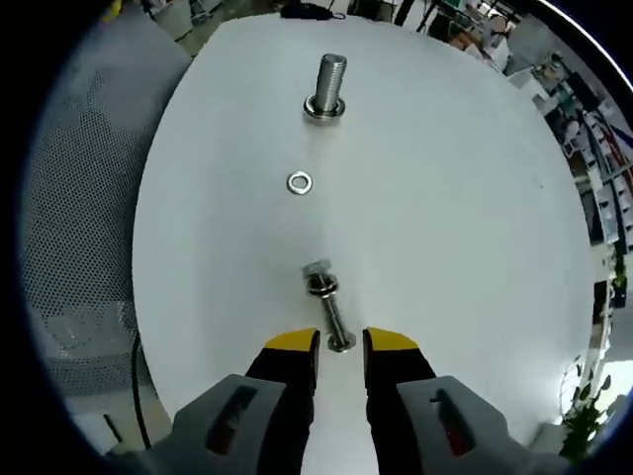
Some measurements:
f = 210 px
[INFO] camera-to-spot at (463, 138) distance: 20 centimetres
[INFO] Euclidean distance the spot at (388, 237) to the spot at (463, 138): 18 centimetres
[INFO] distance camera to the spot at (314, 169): 16 centimetres
